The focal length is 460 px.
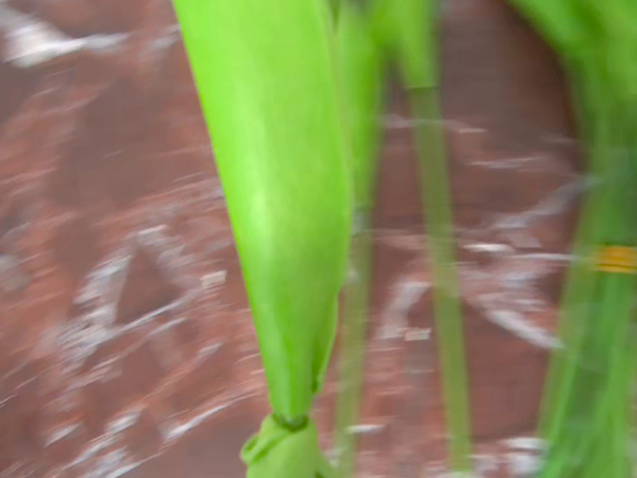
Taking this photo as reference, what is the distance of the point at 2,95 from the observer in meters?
0.260

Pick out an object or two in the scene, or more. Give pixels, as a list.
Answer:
- orange band (619, 257)

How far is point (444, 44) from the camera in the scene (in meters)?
0.238

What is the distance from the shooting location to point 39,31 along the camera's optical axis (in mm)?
264

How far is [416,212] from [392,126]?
0.134 feet

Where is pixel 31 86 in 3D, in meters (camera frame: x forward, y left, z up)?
(0.259, 0.161, 0.079)

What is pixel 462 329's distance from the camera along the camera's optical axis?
0.214 meters

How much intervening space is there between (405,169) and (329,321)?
0.163m

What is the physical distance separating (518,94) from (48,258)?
0.813 feet

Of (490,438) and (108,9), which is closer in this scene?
(490,438)

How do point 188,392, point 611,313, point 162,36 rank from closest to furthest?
point 611,313 → point 188,392 → point 162,36

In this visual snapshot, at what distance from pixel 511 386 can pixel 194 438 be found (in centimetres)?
15.1

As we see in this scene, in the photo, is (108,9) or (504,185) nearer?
(504,185)

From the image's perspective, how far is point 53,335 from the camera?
233 millimetres

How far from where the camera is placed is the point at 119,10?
0.853 feet

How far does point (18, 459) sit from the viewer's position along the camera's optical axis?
0.224 meters

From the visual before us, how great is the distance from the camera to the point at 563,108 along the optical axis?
227 millimetres

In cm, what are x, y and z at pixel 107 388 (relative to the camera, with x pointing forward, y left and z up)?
(22.6, 11.0, -7.3)
